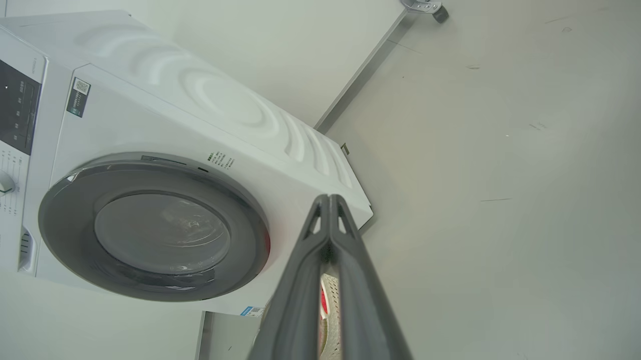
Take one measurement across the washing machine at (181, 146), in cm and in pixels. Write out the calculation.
True size ≈ 65.8 cm
Endpoints: (159, 300), (195, 55)
Size in pixels = sqrt((195 - 159)^2 + (300 - 55)^2) = 248 px
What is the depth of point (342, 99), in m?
1.230
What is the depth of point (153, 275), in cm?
58.8
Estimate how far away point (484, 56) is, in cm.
62.8
